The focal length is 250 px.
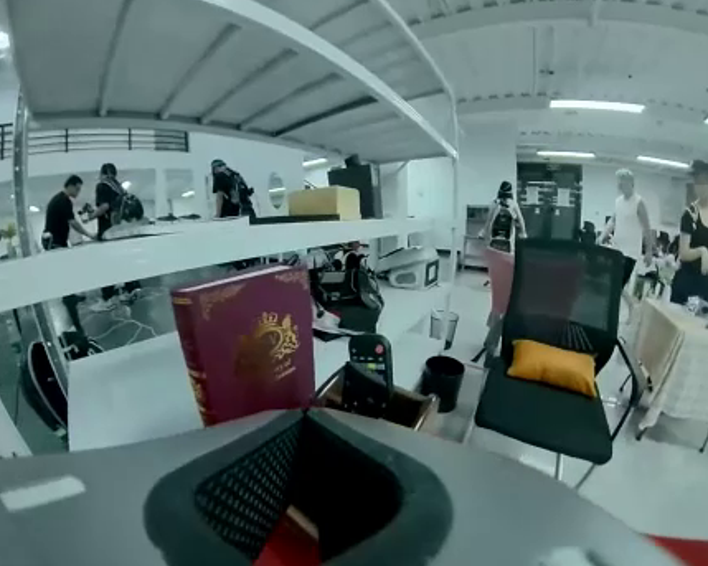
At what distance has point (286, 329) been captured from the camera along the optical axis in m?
0.292

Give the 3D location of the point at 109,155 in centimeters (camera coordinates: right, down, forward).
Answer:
(-476.0, -265.0, 323.6)

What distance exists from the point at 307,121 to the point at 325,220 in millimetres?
605

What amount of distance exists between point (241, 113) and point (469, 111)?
4.069 meters

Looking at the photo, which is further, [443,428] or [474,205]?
[474,205]

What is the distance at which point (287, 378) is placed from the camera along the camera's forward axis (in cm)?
30.4

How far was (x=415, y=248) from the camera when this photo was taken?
59.72 inches

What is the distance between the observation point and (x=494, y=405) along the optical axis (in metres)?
0.787

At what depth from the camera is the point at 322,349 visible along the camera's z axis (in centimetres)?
75.1

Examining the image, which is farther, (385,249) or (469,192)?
(469,192)

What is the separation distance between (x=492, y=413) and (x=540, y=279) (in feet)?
1.987

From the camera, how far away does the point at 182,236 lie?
273 mm

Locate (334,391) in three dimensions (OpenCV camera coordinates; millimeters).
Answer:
(-18, 110, 240)

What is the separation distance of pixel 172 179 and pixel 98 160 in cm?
164.1

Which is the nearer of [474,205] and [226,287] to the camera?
[226,287]

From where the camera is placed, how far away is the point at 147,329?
1.631 metres

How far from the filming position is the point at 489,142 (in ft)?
14.046

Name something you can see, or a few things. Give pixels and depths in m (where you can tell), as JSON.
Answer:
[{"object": "black remote control", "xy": [367, 363]}, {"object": "red book", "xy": [246, 342], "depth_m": 0.245}]
